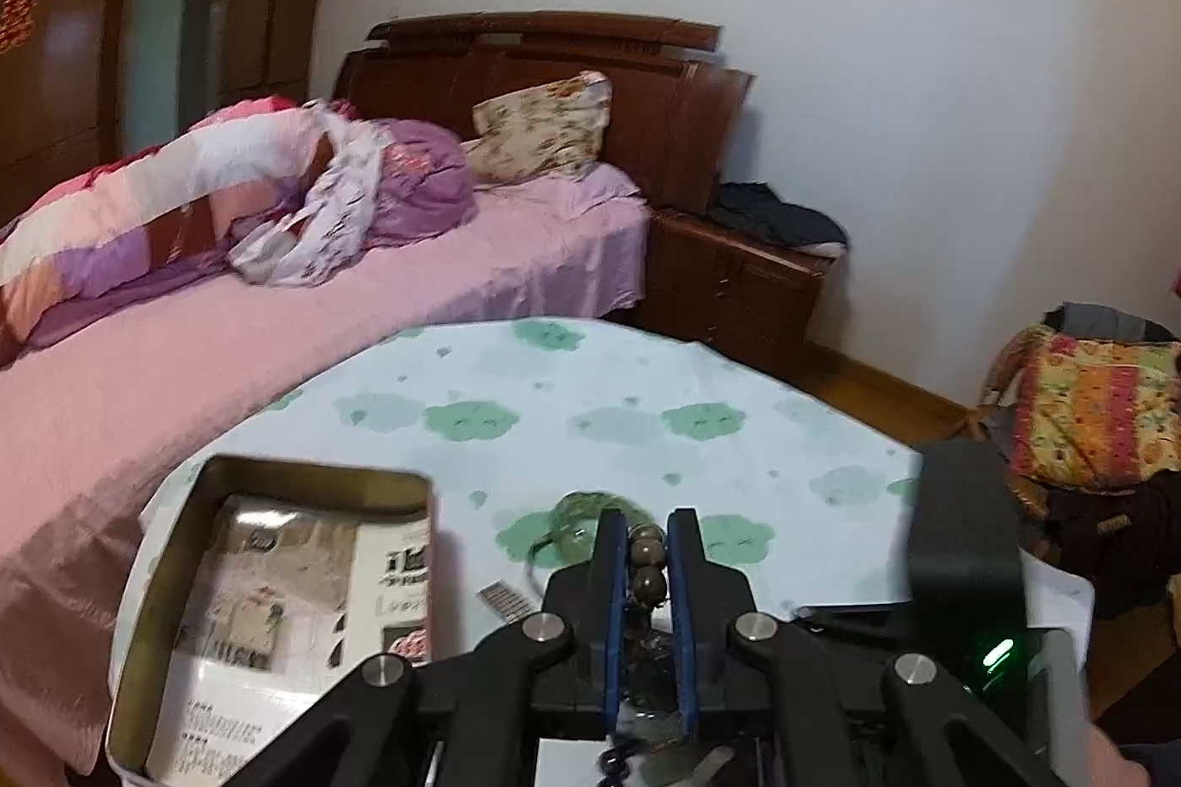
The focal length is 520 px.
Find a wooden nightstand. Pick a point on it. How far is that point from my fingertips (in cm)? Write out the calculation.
Where the fingertips would meet: pixel (641, 527), depth ≈ 13.1 cm
Wooden nightstand: pixel (723, 290), depth ≈ 144.4 cm
Forward = object depth - fingertip depth = 144.4 - 13.1 = 131.3 cm
Right of the fingertips ≈ 22.9 cm
Down from the fingertips ≈ -31.7 cm
Total distance = √(forward² + right² + down²) = √(131.3² + 22.9² + (-31.7)²) = 137.0 cm
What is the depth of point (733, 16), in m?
1.38
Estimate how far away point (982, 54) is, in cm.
109.4
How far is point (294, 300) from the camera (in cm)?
75.4
